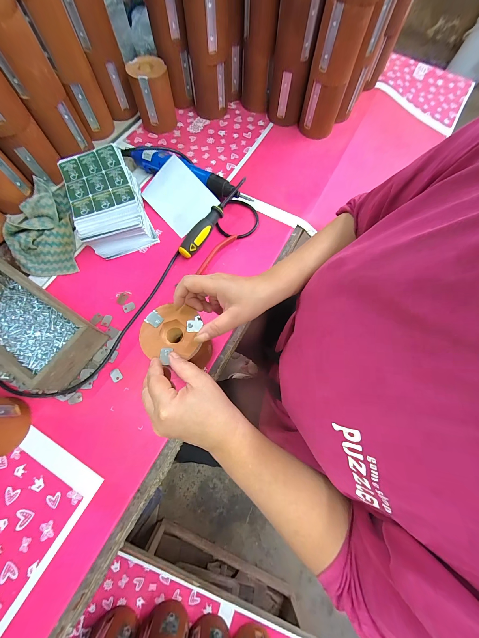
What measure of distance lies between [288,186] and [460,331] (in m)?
0.462

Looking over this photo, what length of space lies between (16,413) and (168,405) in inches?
10.88

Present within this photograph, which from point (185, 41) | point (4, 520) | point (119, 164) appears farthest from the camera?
point (185, 41)

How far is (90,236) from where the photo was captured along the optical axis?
38.7 centimetres

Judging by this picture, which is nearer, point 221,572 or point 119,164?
point 119,164

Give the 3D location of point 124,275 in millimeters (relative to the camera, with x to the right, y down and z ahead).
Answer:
(-207, -79, 421)

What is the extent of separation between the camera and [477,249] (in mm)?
139

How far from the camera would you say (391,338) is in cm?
17.1

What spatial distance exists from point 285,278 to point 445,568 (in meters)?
0.258

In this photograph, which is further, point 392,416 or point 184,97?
point 184,97

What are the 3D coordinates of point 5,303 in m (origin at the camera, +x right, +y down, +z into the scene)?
(-0.391, -0.025, 0.391)

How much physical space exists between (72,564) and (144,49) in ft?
3.232

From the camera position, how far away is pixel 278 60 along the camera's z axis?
0.486 meters

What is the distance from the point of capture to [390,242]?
189 mm

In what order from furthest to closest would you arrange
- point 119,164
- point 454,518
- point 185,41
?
point 185,41 > point 119,164 > point 454,518

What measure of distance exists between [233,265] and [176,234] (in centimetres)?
13.0

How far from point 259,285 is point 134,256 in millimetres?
279

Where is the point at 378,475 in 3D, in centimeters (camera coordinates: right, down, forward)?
(9.6, 10.8, 16.2)

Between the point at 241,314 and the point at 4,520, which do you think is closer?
the point at 241,314

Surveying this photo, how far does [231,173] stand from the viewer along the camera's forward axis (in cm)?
51.5

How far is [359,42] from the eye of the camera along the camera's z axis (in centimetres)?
43.4

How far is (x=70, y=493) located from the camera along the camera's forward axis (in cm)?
31.2

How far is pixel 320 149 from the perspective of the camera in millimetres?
547
